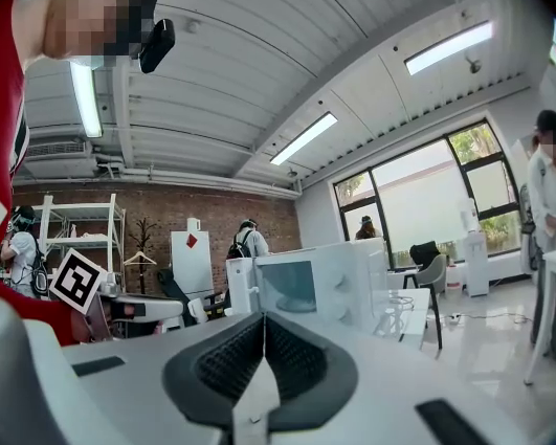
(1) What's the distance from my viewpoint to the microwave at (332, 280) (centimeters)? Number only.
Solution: 33.3
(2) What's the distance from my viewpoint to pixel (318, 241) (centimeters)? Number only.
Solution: 366.5
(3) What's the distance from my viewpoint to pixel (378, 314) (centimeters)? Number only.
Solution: 35.6
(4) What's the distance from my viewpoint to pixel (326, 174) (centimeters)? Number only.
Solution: 349.3
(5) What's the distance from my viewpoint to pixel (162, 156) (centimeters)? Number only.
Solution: 218.9
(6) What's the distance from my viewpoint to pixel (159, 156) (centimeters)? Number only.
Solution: 216.5
